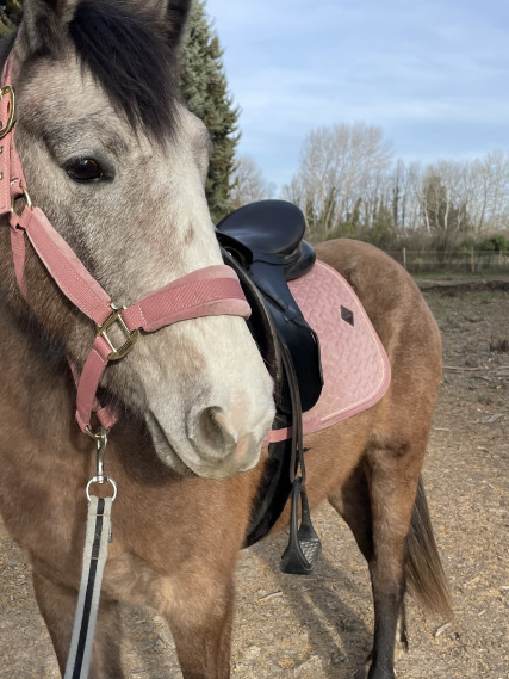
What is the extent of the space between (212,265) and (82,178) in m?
0.33

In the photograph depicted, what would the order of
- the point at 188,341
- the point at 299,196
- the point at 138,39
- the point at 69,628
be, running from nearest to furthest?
the point at 188,341 < the point at 138,39 < the point at 69,628 < the point at 299,196

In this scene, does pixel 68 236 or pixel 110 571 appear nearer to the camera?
pixel 68 236

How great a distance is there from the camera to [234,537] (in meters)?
1.86

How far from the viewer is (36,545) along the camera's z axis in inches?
69.3

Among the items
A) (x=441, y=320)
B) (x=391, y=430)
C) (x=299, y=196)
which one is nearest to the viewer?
(x=391, y=430)

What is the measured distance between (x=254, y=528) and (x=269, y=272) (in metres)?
0.87

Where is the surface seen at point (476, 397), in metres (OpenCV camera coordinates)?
(2.40, 0.63, 7.62)

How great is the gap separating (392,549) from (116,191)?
7.00 feet

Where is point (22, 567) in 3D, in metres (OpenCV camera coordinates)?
(-1.31, 1.28, 3.81)

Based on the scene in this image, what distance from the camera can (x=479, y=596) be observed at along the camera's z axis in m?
3.61

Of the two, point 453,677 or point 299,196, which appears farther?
point 299,196

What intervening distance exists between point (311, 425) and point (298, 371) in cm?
26

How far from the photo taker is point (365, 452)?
298cm

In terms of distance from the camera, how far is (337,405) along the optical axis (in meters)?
2.47

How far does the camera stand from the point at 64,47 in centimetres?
147

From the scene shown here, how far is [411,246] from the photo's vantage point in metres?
32.1

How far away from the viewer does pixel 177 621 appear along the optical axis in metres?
1.73

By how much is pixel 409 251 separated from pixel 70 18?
103 feet

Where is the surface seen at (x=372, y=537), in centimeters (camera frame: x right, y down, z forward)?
(51, 87, 306)

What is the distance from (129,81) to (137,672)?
2.51 meters

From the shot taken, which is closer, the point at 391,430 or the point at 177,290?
the point at 177,290

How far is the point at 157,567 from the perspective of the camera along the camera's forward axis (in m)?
1.69
